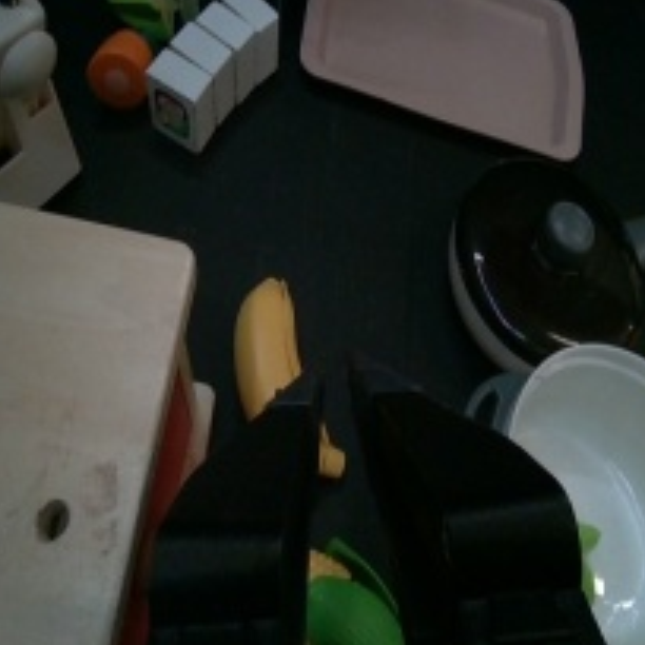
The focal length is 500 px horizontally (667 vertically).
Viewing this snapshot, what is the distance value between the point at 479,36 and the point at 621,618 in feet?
1.442

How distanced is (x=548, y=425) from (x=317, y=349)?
165 millimetres

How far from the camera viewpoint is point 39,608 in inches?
5.77

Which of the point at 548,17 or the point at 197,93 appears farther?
the point at 548,17

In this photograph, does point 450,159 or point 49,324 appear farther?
point 450,159

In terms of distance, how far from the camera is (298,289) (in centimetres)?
39.6

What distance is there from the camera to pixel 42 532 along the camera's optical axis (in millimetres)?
155

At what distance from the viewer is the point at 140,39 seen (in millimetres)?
429

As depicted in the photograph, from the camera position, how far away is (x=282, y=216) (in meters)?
0.420

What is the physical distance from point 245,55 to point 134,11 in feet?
0.405

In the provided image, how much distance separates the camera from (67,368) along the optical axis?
0.569 ft

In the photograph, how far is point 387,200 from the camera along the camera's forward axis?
1.440ft

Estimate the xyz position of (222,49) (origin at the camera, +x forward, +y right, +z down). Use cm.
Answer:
(42.0, -8.5, -17.6)

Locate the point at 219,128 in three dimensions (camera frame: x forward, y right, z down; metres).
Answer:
(0.448, -0.093, -0.133)

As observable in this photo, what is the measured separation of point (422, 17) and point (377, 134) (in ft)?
0.478

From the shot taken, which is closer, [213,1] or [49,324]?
[49,324]

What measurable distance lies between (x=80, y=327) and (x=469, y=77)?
1.477ft

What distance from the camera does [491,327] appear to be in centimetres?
33.8

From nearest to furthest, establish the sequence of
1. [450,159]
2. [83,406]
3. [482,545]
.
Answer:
[482,545] → [83,406] → [450,159]

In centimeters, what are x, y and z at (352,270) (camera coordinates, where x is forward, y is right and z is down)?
(40.9, 2.5, -3.2)

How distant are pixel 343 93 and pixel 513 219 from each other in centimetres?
20.4

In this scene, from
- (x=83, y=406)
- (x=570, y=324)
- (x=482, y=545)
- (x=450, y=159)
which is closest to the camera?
(x=482, y=545)

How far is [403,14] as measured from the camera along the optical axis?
53.2 centimetres
